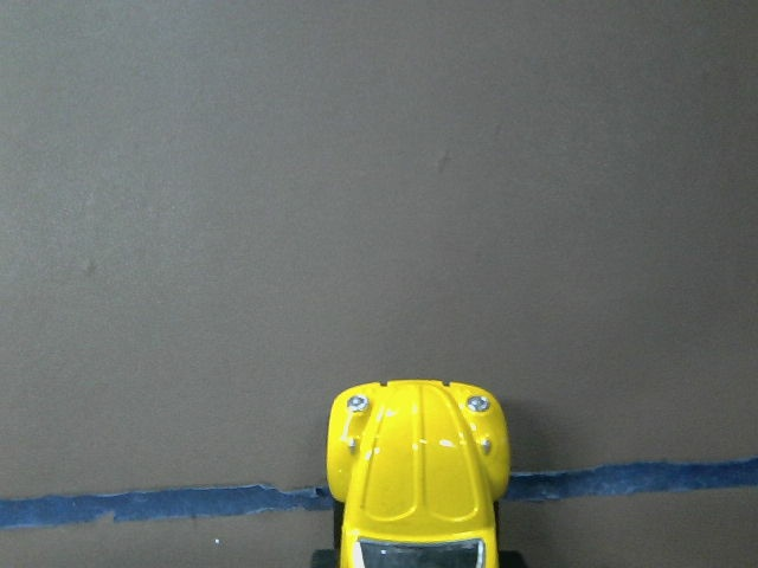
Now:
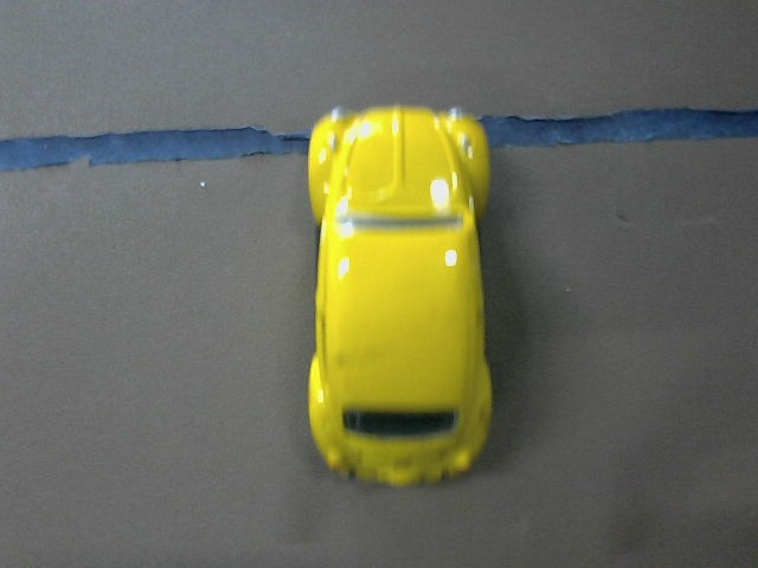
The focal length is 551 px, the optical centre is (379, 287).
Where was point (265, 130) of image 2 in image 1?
[273, 488]
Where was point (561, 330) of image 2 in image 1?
out of view
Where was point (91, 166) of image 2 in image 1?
[115, 522]
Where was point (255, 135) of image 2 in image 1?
[263, 492]
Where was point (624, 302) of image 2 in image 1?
out of view
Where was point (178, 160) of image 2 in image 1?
[194, 517]
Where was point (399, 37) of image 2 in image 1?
hidden
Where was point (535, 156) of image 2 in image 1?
[524, 510]
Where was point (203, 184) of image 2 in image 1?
[217, 540]
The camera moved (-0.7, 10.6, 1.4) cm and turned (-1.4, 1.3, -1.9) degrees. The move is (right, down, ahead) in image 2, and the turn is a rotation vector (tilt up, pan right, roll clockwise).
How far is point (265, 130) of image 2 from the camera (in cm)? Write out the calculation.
Same point in image 1: (273, 488)
Lens distortion: small
Corrected for the turn = (273, 488) rotated by (1.4, -1.3, 1.9) degrees = (255, 470)
Shift in y = 470 - 130 = 340 px
Pixels from centre = 470 - 287 = 183 px
Depth = (focal length * move down - pixels from centre * move ahead) / shift = (551 * 10.6 - 183 * 1.4) / 340 = (5840.6 - 256.2) / 340 = 5584.4 / 340 = 16.4 cm
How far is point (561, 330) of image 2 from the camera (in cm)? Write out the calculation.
Same point in image 1: out of view, so can't triangulate
Depth by eye: about 15.8 cm
